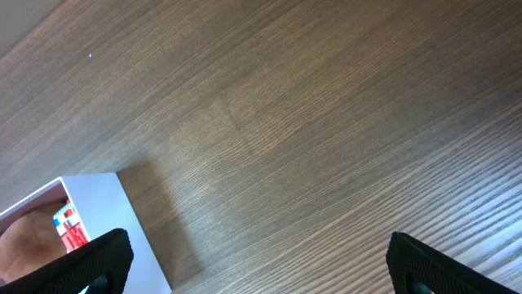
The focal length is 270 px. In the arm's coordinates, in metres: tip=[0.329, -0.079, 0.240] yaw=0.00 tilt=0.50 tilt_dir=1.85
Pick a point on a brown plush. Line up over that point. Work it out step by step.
Brown plush: pixel (31, 245)
Where the gripper would land: (288, 183)
Offset right in the image ≈ -0.310 m
Offset up in the image ≈ -0.076 m
Image right, in the arm's axes = (cos(yaw), sin(yaw)) = (cos(0.00), sin(0.00)) = (1.000, 0.000)
Image up, in the arm's axes = (-sin(yaw), cos(yaw)) = (0.000, 1.000)
Move = offset right * image right + offset up * image up = -0.310 * (1.000, 0.000) + (-0.076) * (0.000, 1.000) = (-0.310, -0.076) m
Target = tip + move = (0.329, -0.079) + (-0.310, -0.076) = (0.019, -0.155) m
Distance to move = sqrt((-0.310)^2 + (-0.076)^2) = 0.319 m
Lined up already (within 0.02 m)? 0.319 >= 0.02, so no
